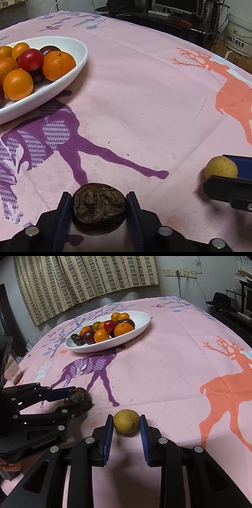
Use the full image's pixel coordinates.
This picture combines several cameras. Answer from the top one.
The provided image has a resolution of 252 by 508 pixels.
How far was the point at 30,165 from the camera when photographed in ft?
0.458

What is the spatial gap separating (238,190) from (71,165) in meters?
0.129

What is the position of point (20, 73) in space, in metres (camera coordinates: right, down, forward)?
(-0.118, -0.065, 0.178)

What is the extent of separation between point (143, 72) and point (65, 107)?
123 millimetres

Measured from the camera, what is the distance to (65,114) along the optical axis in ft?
0.608

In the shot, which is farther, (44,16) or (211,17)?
(211,17)

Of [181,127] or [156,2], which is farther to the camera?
[156,2]

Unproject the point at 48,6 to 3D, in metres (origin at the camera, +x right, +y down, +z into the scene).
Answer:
(-0.452, -0.813, 0.923)

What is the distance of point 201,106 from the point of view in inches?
8.24

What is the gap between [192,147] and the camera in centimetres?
16.4

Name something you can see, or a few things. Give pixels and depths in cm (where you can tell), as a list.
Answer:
- white oval plate [71, 47]: 27.6 cm
- white bucket [244, 35]

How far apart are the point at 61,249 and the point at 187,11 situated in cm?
151.0

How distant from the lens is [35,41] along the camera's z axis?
11.83 inches

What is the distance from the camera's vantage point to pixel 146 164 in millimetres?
150

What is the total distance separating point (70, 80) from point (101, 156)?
9.8 cm

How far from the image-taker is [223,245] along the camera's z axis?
6.2 cm

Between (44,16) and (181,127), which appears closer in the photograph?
(181,127)

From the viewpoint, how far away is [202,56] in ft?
1.029
